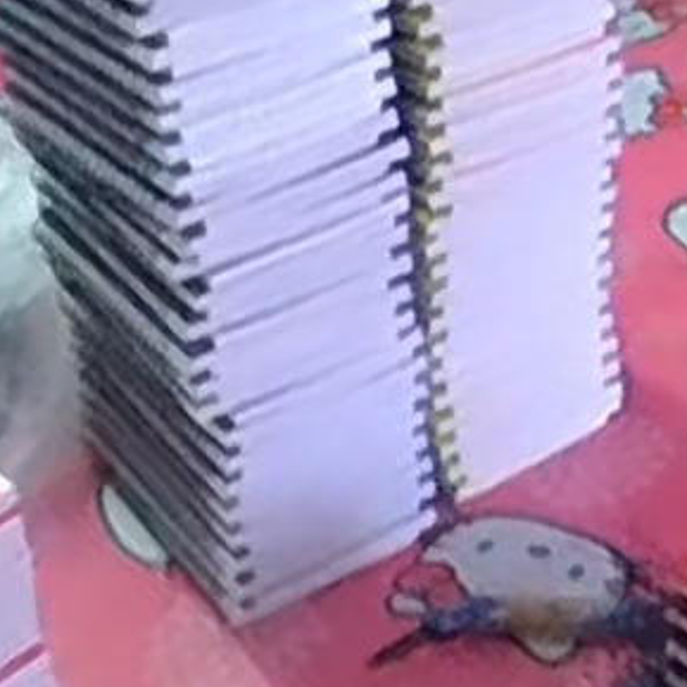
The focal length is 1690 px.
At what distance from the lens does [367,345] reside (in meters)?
0.615

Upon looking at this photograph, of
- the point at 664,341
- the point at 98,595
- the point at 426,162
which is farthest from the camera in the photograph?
the point at 664,341

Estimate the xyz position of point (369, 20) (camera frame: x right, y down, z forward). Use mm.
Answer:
(9, -106, 551)

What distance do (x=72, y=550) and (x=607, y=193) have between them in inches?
9.99

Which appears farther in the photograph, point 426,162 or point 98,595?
point 98,595

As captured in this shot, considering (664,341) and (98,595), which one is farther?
(664,341)

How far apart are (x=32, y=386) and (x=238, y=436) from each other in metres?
0.127

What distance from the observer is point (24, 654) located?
0.445m

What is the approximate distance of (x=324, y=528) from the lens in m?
0.638

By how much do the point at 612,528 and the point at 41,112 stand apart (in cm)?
27.0

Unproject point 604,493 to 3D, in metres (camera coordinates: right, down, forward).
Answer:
(0.105, 0.060, 0.684)

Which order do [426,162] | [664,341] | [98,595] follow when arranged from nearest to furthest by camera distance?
[426,162] < [98,595] < [664,341]

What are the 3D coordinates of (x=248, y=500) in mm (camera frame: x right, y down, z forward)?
(-34, 56, 613)

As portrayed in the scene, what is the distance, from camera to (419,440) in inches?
25.71

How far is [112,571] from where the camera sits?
672 mm

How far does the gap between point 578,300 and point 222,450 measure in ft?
0.532

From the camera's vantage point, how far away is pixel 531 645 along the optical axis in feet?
2.013

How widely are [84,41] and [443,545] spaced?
0.820 ft

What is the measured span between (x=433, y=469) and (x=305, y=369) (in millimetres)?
88

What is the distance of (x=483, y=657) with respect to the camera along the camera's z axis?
0.607m

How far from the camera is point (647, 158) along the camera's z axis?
92.2cm

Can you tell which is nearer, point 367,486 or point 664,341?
point 367,486

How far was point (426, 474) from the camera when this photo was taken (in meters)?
0.661
